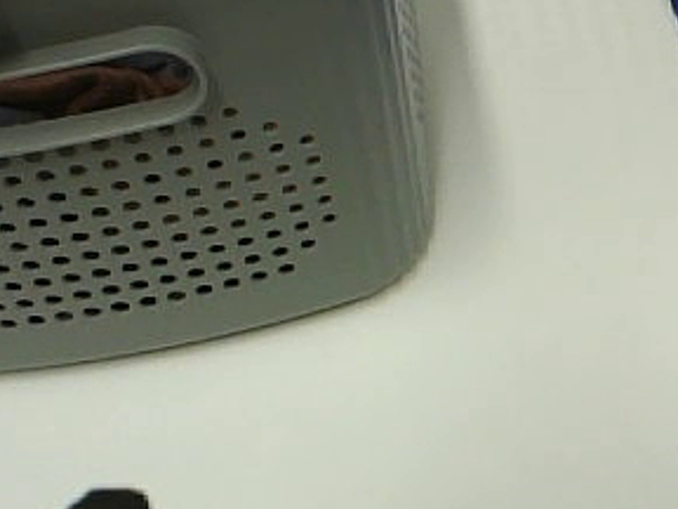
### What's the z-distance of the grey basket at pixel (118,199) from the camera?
~389 mm.

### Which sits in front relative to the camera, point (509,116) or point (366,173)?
Point (366,173).

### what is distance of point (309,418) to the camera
~432 mm.

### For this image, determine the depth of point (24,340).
~447 mm.

